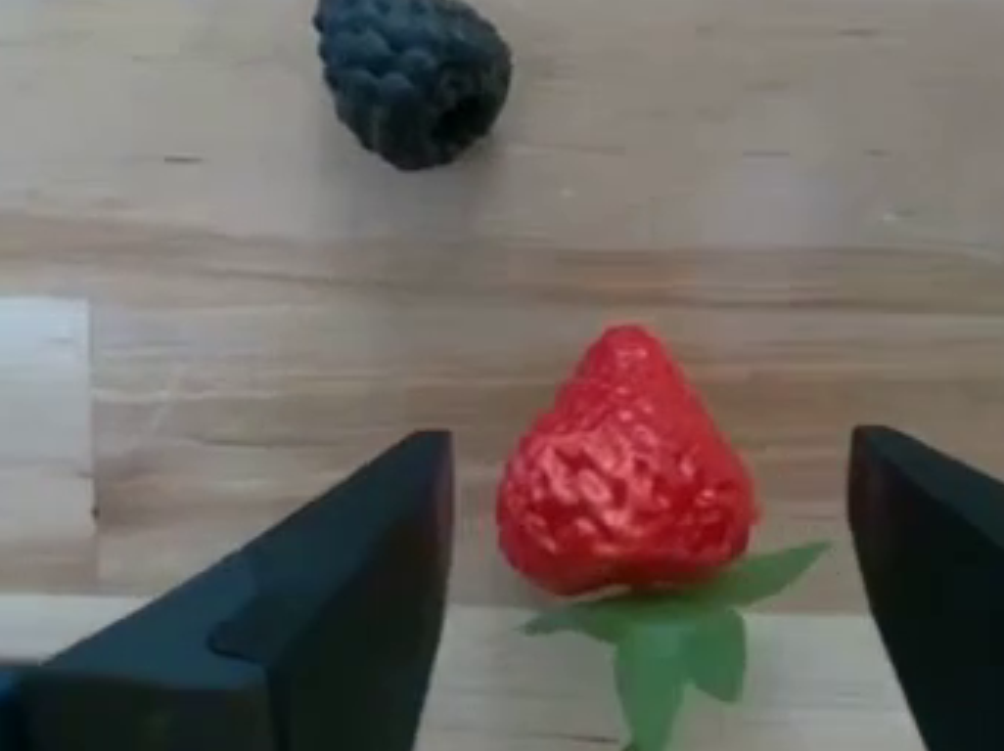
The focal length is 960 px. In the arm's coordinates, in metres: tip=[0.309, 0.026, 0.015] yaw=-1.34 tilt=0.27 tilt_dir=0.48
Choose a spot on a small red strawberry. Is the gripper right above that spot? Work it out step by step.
Small red strawberry: pixel (629, 491)
Going straight down, the gripper lands at: (665, 462)
Error right in the image ≈ -0.005 m
Error up in the image ≈ -0.003 m
Image right, in the arm's axes = (cos(yaw), sin(yaw)) = (cos(-1.34), sin(-1.34)) = (0.229, -0.973)
Image up, in the arm's axes = (-sin(yaw), cos(yaw)) = (0.973, 0.229)
Move = error right × image right + error up × image up = -0.005 × (0.229, -0.973) + (-0.003) × (0.973, 0.229) = (-0.004, 0.004) m
New position = tip + move = (0.309, 0.026) + (-0.004, 0.004) = (0.305, 0.030) m
Length of the move = √((-0.004)² + 0.004²) = 0.006 m
Lined up (within 0.02 m)? 0.006 < 0.02, so yes
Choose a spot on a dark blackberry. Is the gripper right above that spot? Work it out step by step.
Dark blackberry: pixel (415, 54)
Going straight down, the gripper lands at: (665, 462)
Error right in the image ≈ -0.031 m
Error up in the image ≈ 0.047 m
Image right, in the arm's axes = (cos(yaw), sin(yaw)) = (cos(-1.34), sin(-1.34)) = (0.229, -0.973)
Image up, in the arm's axes = (-sin(yaw), cos(yaw)) = (0.973, 0.229)
Move = error right × image right + error up × image up = -0.031 × (0.229, -0.973) + 0.047 × (0.973, 0.229) = (0.039, 0.041) m
New position = tip + move = (0.309, 0.026) + (0.039, 0.041) = (0.348, 0.067) m
Length of the move = √(0.039² + 0.041²) = 0.057 m
Lined up (within 0.02 m)? 0.057 ≥ 0.02, so no
